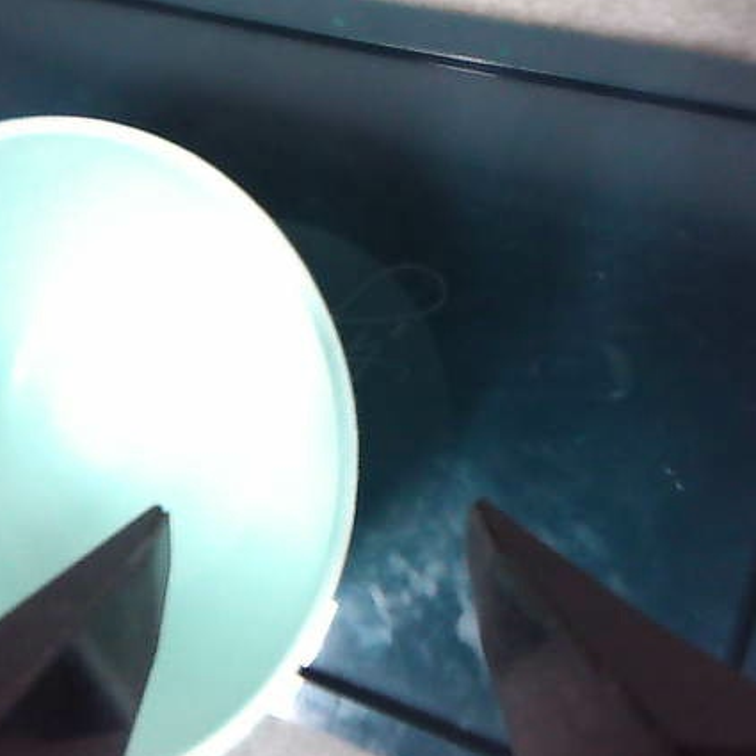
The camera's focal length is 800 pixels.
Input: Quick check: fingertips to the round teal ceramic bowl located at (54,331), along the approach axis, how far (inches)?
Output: around 3 in
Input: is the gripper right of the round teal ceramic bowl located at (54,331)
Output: yes
